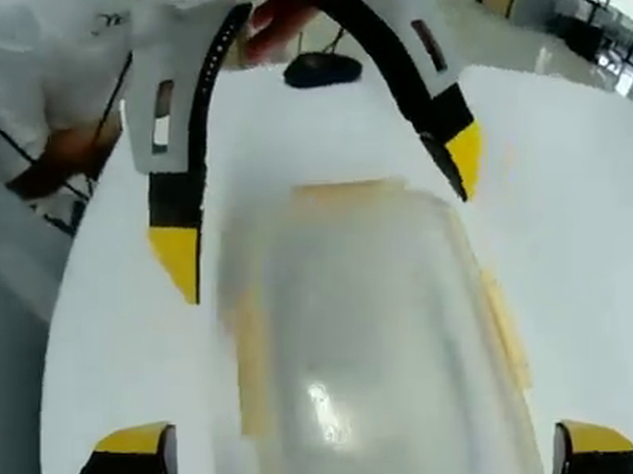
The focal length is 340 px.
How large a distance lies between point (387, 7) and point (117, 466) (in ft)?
0.559

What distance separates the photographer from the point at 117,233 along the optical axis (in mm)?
274

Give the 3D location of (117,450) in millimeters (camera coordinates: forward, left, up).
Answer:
(72, 61, -60)

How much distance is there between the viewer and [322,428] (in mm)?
168

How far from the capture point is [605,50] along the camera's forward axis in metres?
2.702

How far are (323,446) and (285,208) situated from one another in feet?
0.591

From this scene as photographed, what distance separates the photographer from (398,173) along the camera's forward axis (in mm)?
294

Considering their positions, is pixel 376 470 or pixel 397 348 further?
pixel 397 348

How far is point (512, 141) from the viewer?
1.081ft

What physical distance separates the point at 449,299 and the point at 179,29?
216 millimetres

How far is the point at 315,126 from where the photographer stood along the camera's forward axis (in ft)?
1.130

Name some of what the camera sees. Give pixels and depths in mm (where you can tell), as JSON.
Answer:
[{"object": "white shirt", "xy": [45, 50]}, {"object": "box", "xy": [374, 371], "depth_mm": 187}]

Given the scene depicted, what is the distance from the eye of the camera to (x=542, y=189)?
281mm

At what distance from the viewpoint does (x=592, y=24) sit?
2.660 m

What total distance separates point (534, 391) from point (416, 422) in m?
0.084

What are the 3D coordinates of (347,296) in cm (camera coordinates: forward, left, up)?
(22.1, -2.0, -3.9)

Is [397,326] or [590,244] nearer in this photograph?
[397,326]

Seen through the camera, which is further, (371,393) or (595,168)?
(595,168)
